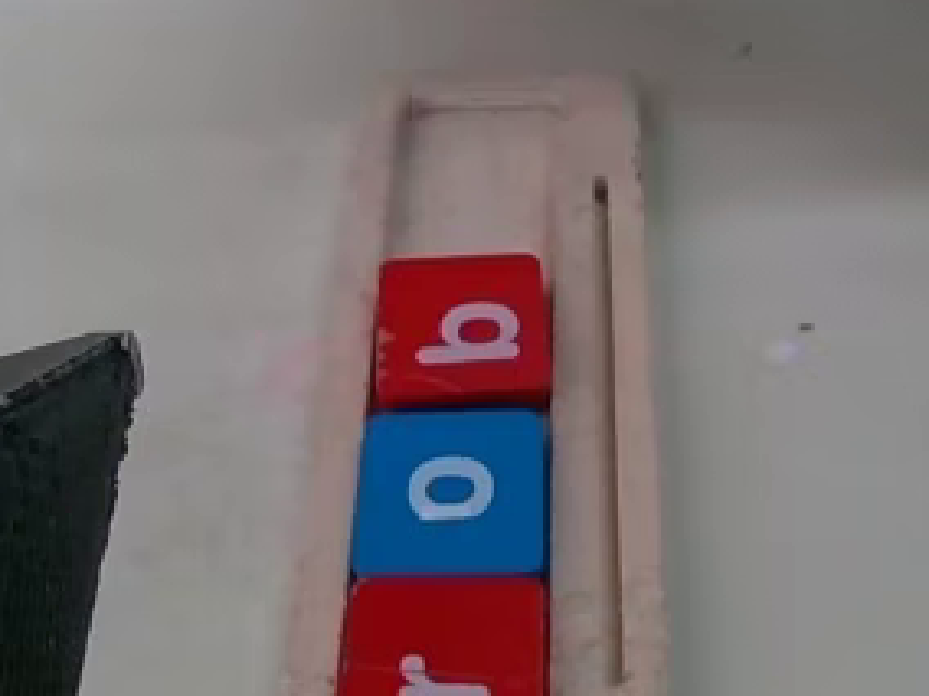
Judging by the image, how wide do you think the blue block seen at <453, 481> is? I'd say 1.2 in.
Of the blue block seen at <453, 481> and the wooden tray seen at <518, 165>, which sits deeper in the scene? Probably the wooden tray.
